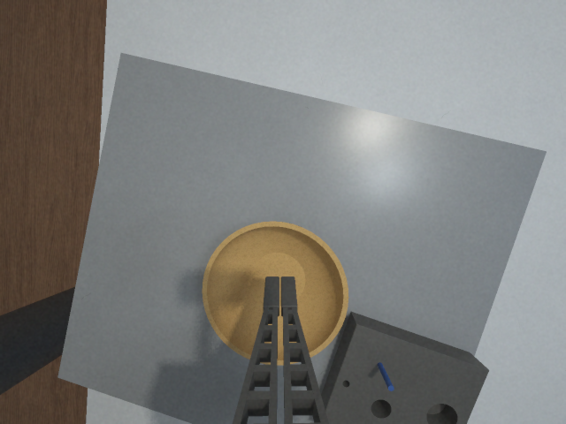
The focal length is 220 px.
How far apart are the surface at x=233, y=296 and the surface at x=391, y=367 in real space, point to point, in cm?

14.9

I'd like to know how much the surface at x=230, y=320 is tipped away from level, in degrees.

56

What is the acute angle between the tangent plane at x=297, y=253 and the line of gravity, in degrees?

60

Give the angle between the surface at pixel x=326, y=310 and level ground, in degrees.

50

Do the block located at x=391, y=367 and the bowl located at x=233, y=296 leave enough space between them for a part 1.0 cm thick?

Yes

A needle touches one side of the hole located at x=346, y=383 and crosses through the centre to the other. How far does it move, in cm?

0.6

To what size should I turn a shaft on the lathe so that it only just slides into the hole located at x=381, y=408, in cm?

1.7

